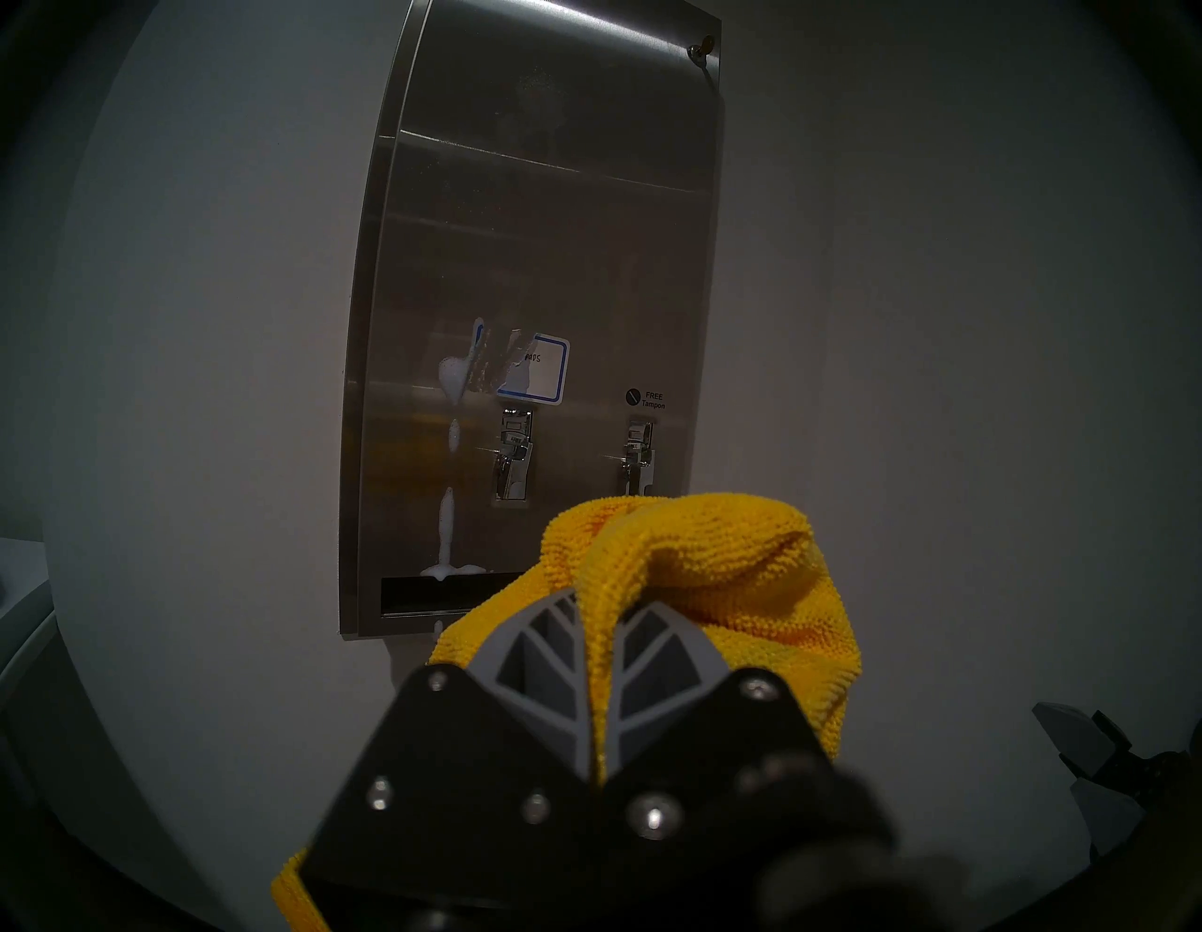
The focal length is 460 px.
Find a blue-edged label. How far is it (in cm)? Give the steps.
Location: (539, 369)
Opposite edges: (528, 400), (539, 334)
Apparent size = sqrt((539 - 528)**2 + (400 - 334)**2) = 67 px
Actual size ~ 5.9 cm
Depth = focal length * actual size / apparent size = 460 * 5.9 / 67 = 40.5 cm
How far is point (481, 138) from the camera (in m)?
0.350
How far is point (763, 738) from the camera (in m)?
0.064
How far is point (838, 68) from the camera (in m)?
0.573
